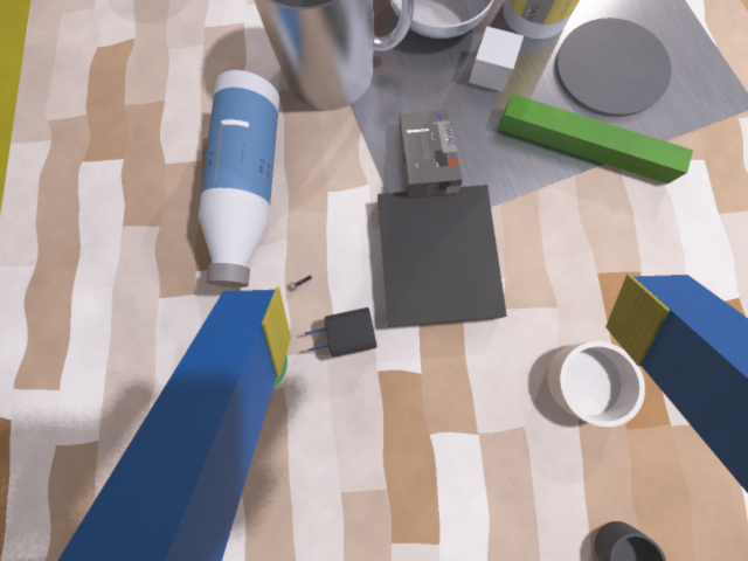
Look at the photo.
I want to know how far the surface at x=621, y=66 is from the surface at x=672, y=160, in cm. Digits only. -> 10.4
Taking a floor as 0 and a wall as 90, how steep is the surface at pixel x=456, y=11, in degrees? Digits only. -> 0
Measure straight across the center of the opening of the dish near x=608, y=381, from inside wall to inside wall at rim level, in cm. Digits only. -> 5.1
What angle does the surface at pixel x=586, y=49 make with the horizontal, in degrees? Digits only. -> 0
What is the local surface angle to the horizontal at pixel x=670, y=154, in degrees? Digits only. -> 0
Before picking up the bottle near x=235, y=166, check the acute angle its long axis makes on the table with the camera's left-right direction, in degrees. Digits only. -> 88
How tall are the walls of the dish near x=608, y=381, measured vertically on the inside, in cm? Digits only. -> 1.9
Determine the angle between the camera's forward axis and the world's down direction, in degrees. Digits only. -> 11
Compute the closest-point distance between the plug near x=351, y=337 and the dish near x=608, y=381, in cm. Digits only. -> 13.1
